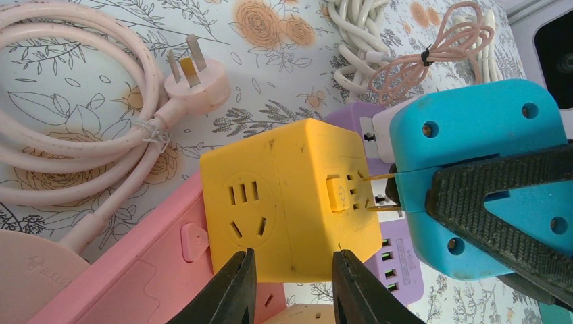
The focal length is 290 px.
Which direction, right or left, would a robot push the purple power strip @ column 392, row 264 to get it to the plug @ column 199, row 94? left
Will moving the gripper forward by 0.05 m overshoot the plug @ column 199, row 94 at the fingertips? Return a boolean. false
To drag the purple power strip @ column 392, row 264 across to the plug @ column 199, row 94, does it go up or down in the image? up
